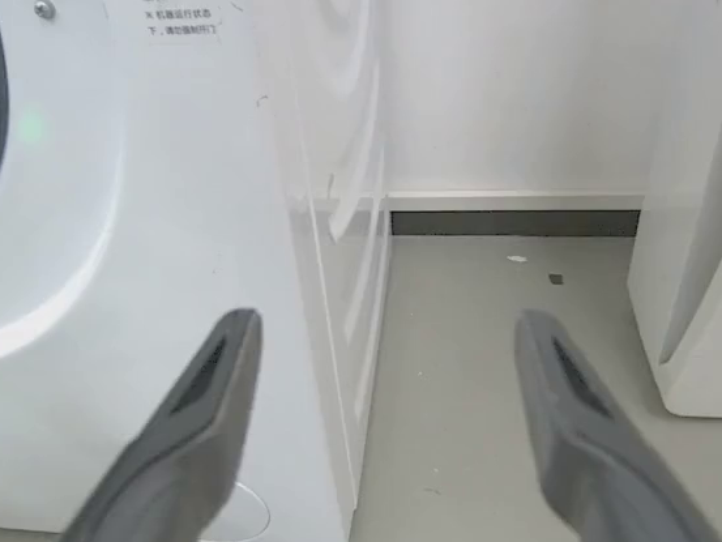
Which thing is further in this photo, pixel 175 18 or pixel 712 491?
pixel 712 491

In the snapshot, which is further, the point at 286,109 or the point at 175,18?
the point at 286,109

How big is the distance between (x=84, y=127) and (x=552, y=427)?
1.022ft

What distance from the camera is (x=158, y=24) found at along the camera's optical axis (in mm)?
275

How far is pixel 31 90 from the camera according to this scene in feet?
1.067

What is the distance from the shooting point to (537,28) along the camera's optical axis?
29.32 inches

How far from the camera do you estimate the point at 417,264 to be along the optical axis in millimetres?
913

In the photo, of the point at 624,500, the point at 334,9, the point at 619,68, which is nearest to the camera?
the point at 624,500

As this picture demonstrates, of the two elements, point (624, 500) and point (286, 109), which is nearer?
point (624, 500)

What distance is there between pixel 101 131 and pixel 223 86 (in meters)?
0.084

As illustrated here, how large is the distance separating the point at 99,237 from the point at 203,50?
135 millimetres

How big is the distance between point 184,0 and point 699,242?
46.2cm

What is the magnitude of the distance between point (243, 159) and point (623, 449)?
25.7 centimetres

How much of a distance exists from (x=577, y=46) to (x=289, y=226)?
562 mm

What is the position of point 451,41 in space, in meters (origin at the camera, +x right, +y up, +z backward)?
(0.107, 0.274, -0.770)

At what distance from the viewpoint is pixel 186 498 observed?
0.079 metres

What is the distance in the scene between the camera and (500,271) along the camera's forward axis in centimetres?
87.5

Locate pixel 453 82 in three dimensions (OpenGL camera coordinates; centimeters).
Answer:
(11.5, 23.4, -80.4)

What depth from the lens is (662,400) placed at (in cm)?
67.0

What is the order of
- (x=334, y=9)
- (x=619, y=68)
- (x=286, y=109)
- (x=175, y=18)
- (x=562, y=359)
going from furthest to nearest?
(x=619, y=68) > (x=334, y=9) > (x=286, y=109) > (x=175, y=18) > (x=562, y=359)

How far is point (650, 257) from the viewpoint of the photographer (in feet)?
2.186

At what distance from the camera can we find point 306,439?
0.435 metres

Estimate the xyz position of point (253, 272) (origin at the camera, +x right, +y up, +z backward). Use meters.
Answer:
(-0.058, -0.001, -0.351)
